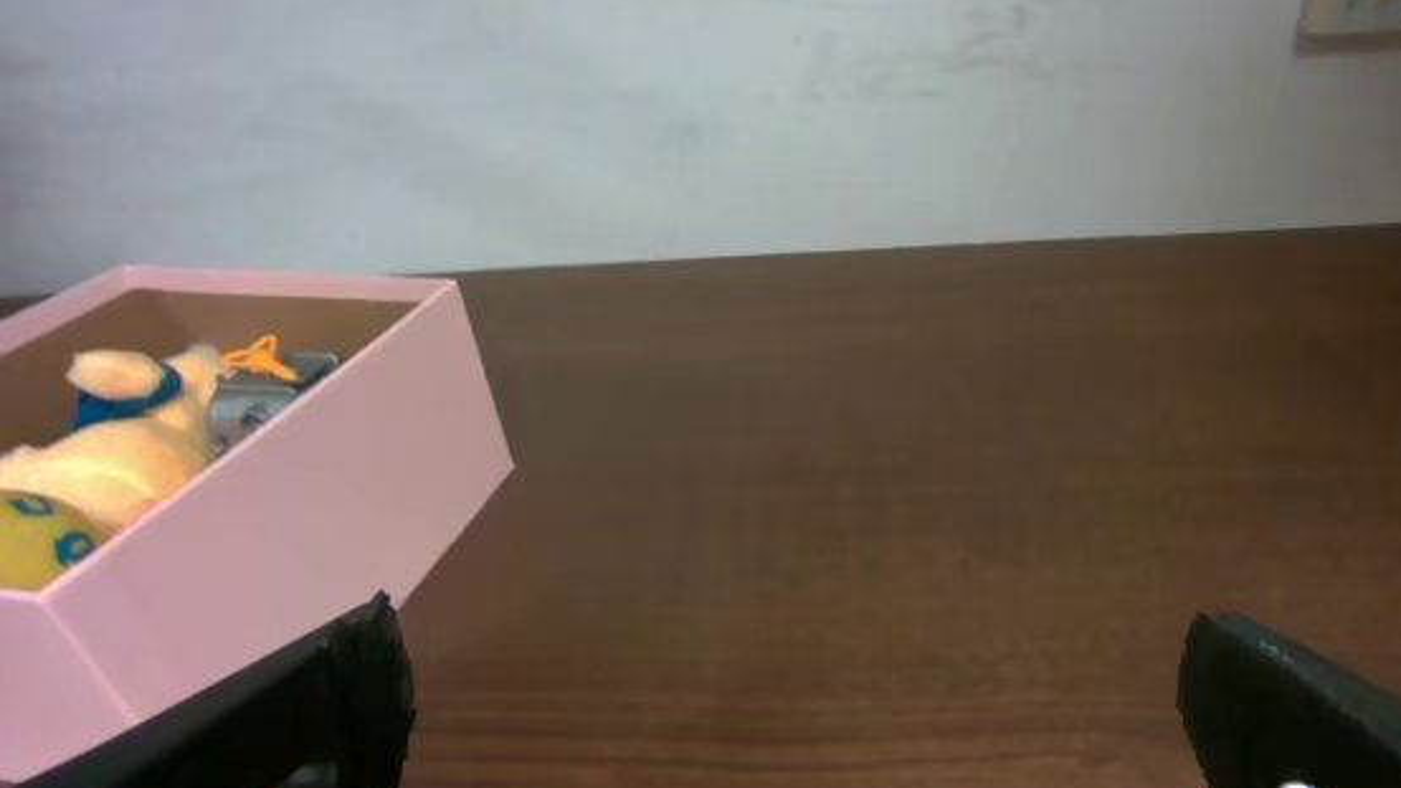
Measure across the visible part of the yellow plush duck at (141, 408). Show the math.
Physical size: about 7.7 cm
Opposite edges: (71, 507), (182, 353)
Size in pixels = sqrt((182 - 71)^2 + (507 - 353)^2) = 190 px
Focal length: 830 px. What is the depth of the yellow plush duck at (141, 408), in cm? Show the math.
Distance from the camera = focal length * physical size / size in pixels = 830 * 7.7 / 190 = 33.6 cm
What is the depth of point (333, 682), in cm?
7.8
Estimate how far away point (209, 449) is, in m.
0.355
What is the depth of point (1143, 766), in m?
0.254
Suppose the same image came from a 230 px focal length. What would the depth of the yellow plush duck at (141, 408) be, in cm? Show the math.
Distance from the camera = focal length * physical size / size in pixels = 230 * 7.7 / 190 = 9.3 cm
